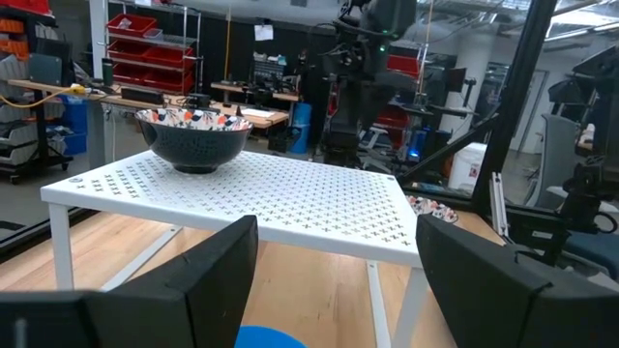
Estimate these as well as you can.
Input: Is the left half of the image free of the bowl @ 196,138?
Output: no
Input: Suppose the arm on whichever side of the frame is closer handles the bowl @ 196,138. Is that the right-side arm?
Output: no
